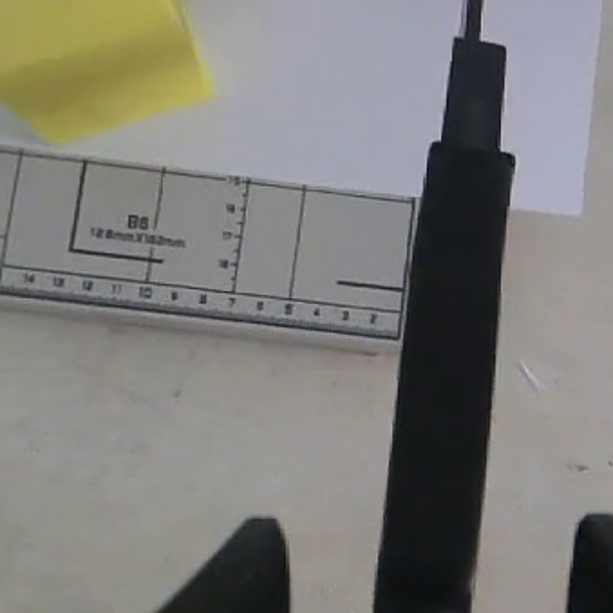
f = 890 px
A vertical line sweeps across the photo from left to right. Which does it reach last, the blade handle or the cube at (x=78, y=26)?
the blade handle
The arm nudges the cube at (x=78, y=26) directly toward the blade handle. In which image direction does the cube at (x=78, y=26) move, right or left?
right
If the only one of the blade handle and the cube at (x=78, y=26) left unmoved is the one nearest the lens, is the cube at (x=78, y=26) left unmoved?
no
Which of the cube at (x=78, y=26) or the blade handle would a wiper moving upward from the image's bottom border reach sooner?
the blade handle
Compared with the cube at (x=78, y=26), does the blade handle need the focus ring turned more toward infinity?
no
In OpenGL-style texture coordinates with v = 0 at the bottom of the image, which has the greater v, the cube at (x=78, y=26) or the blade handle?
the cube
